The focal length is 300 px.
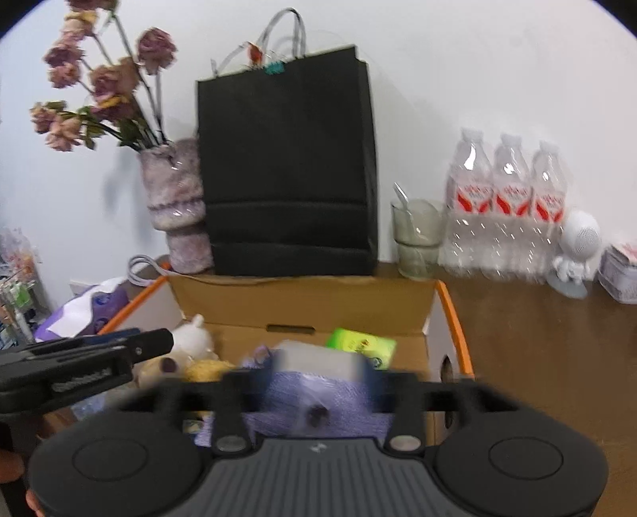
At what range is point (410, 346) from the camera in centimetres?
30.2

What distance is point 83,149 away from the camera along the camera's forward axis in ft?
1.925

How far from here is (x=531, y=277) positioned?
15.89 inches

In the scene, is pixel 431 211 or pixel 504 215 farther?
pixel 431 211

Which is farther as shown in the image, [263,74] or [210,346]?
[263,74]

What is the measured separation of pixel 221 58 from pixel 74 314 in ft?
1.574

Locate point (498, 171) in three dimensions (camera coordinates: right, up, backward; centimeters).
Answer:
(25.7, 16.6, -34.6)

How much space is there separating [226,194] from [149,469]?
422 millimetres

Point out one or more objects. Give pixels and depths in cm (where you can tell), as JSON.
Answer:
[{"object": "green packet", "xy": [360, 344], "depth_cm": 28.4}, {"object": "purple cloth", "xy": [287, 393]}, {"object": "glass", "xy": [416, 235]}]

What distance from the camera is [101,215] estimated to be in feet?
2.235

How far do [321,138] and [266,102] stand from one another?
97 mm

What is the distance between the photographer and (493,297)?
14.78 inches

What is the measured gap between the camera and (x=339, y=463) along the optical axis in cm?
5.0

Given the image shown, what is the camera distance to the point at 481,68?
0.988 feet

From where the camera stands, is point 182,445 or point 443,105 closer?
point 182,445

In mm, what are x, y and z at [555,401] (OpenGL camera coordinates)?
(232, -113, -206)

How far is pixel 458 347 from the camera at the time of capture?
0.656 feet

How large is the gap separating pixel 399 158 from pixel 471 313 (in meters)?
0.256
